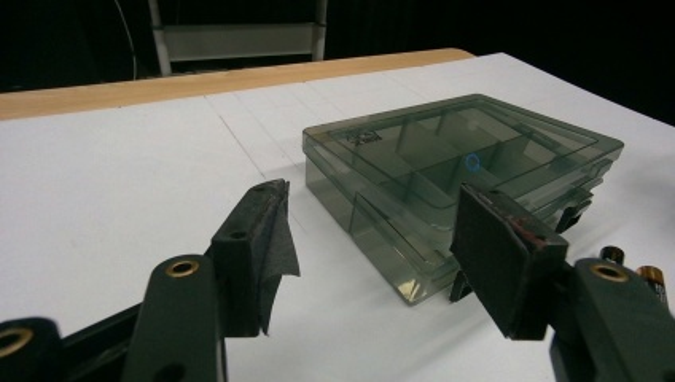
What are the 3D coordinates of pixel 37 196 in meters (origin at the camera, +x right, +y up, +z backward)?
(-0.201, -0.003, -0.229)

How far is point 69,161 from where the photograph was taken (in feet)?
0.854

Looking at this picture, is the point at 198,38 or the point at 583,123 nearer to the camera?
the point at 583,123

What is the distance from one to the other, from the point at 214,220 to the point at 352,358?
127mm

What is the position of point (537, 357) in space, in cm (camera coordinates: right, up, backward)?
(10.7, -8.9, -18.4)

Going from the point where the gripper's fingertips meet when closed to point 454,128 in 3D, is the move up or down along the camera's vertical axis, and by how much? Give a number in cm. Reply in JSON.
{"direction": "up", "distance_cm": 6.5}

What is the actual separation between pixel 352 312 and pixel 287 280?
0.139ft

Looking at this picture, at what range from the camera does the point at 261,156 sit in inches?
11.71

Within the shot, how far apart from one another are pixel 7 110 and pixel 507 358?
1.470 ft

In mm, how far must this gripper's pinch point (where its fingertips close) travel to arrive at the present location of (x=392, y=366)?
100

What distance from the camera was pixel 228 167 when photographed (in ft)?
0.919

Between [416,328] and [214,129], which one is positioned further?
[214,129]

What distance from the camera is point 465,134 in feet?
1.000

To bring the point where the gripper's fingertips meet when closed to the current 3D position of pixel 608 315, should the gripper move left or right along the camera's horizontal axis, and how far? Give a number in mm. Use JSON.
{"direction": "right", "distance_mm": 34}

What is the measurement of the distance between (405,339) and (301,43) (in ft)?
5.577

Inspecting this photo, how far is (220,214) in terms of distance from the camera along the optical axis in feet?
0.784

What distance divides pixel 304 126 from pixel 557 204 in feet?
0.745

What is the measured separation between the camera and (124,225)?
22.0cm

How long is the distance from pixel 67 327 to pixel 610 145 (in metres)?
0.352

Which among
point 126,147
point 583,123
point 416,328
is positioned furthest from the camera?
point 583,123

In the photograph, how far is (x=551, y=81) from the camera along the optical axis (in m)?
0.555

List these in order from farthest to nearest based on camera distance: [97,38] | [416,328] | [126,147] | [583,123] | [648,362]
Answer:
[97,38], [583,123], [126,147], [416,328], [648,362]

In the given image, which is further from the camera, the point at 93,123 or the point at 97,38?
the point at 97,38

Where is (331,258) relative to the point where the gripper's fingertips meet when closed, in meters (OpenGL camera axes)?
(-0.013, -0.035, -0.107)

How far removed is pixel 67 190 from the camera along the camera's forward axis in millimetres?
237

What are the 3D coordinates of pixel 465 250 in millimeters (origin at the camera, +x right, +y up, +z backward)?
(35, -16, -96)

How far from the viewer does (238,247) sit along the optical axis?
2.78 inches
